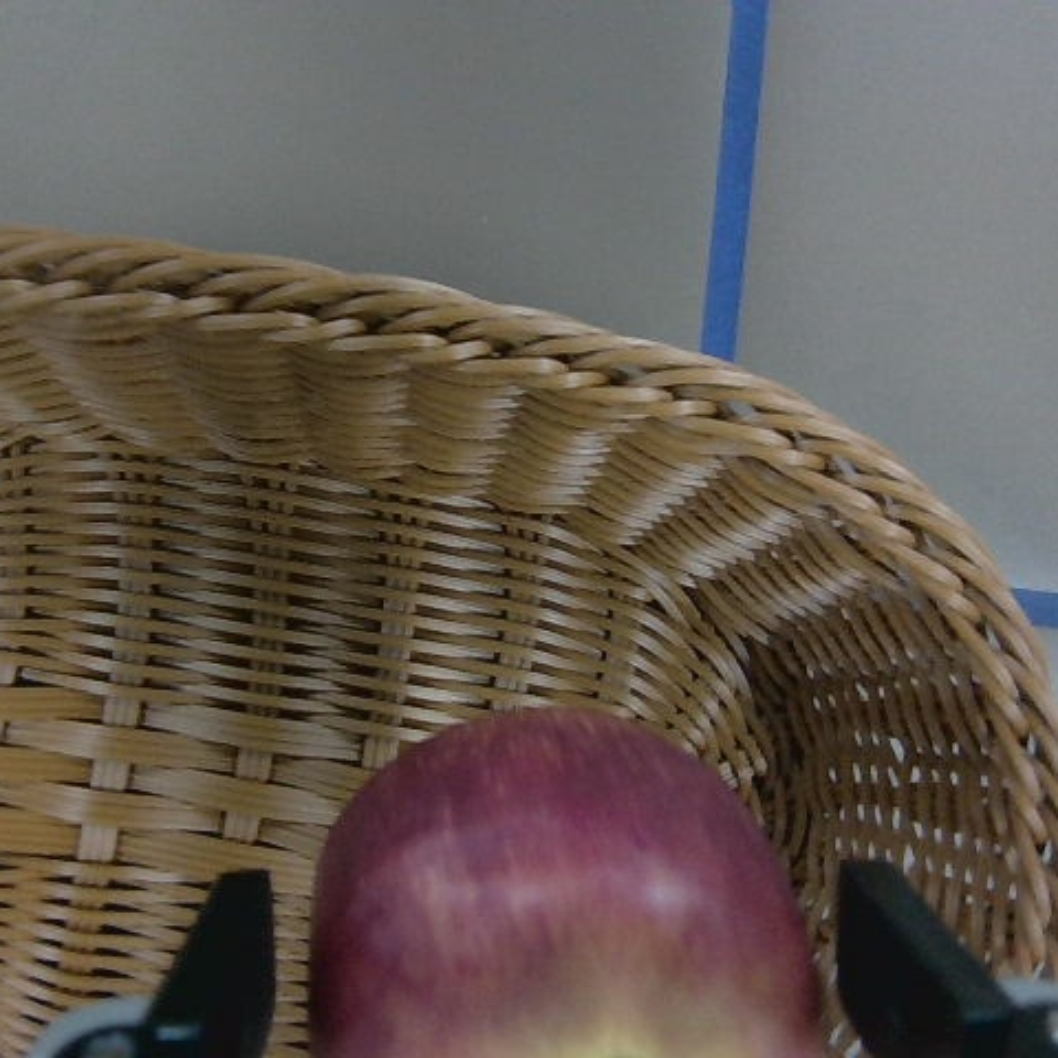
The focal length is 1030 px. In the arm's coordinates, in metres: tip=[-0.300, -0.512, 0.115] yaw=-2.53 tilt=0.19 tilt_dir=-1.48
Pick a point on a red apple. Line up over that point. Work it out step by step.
Red apple: at (558, 884)
Going straight down, the gripper lands at: (549, 897)
Error right in the picture ~ -0.002 m
Error up in the picture ~ 0.009 m
Picture right, in the arm's axes = (cos(yaw), sin(yaw)) = (cos(-2.53), sin(-2.53)) = (-0.819, -0.574)
Picture up, in the arm's axes = (-sin(yaw), cos(yaw)) = (0.574, -0.819)
Move = error right * picture right + error up * picture up = -0.002 * (-0.819, -0.574) + 0.009 * (0.574, -0.819) = (0.007, -0.006) m
New position = tip + move = (-0.300, -0.512) + (0.007, -0.006) = (-0.293, -0.518) m
Length of the move = sqrt(0.007**2 + (-0.006)**2) = 0.009 m
Lined up before moving (within 0.02 m)? 0.009 < 0.02, so yes
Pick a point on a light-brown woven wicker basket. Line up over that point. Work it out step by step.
Light-brown woven wicker basket: at (424, 419)
Going straight down, the gripper lands at: (549, 897)
Error right in the picture ~ -0.014 m
Error up in the picture ~ 0.086 m
Picture right, in the arm's axes = (cos(yaw), sin(yaw)) = (cos(-2.53), sin(-2.53)) = (-0.819, -0.574)
Picture up, in the arm's axes = (-sin(yaw), cos(yaw)) = (0.574, -0.819)
Move = error right * picture right + error up * picture up = -0.014 * (-0.819, -0.574) + 0.086 * (0.574, -0.819) = (0.061, -0.062) m
New position = tip + move = (-0.300, -0.512) + (0.061, -0.062) = (-0.239, -0.574) m
Length of the move = sqrt(0.061**2 + (-0.062)**2) = 0.087 m
Lined up before moving (within 0.02 m)? 0.087 >= 0.02, so no
